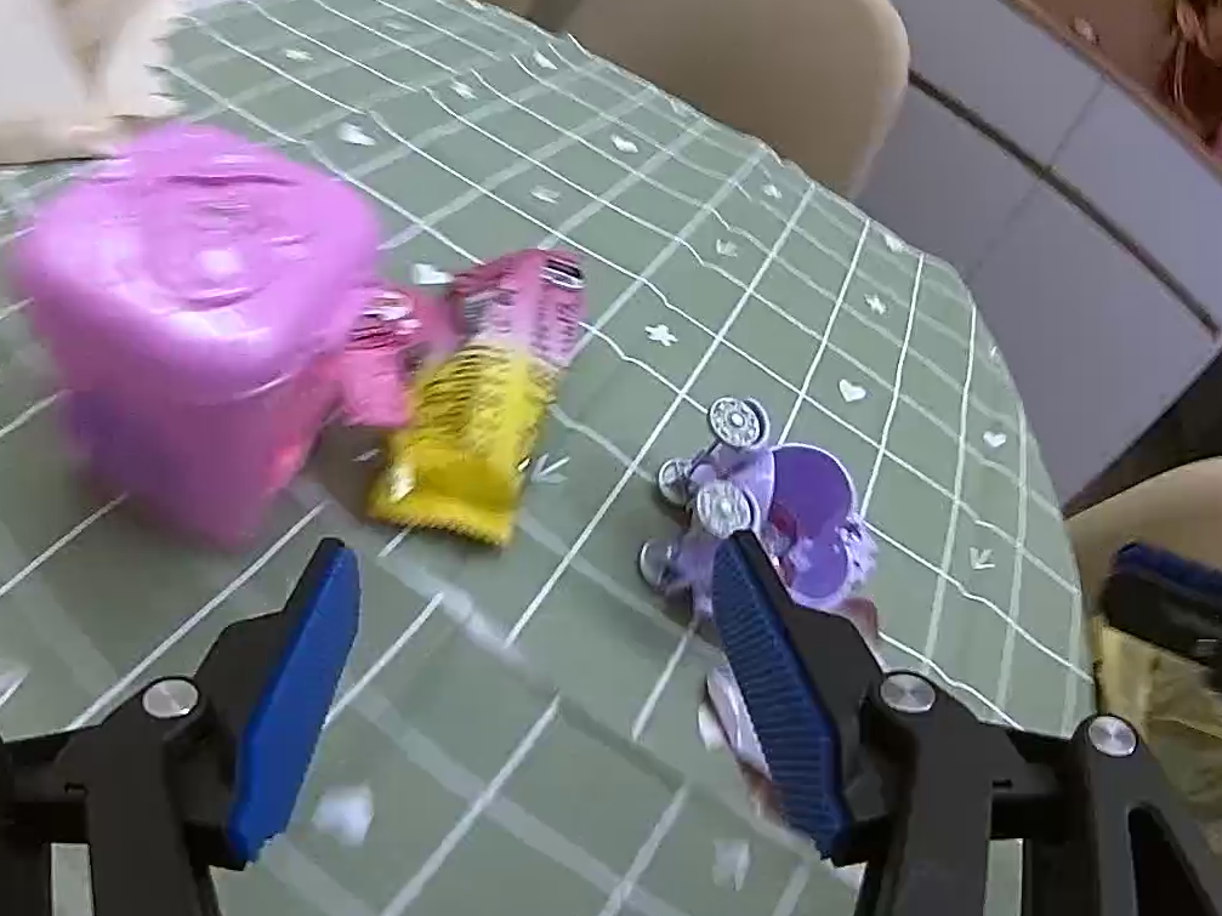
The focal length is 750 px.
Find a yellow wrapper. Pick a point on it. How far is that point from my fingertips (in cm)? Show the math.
Where the fingertips would meet: pixel (530, 567), depth ≈ 13.1 cm
Yellow wrapper: pixel (466, 448), depth ≈ 23.5 cm
Forward = object depth − fingertip depth = 23.5 − 13.1 = 10.4 cm
Right of the fingertips ≈ -2.0 cm
Down from the fingertips ≈ -1.1 cm
Distance = √(forward² + right² + down²) = √(10.4² + (-2.0)² + (-1.1)²) = 10.6 cm
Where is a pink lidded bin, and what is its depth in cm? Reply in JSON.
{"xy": [198, 314], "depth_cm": 14.8}
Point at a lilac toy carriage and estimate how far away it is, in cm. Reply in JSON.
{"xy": [791, 519], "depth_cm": 25.1}
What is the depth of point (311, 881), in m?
0.152
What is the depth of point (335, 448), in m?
0.243
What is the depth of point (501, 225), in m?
0.356
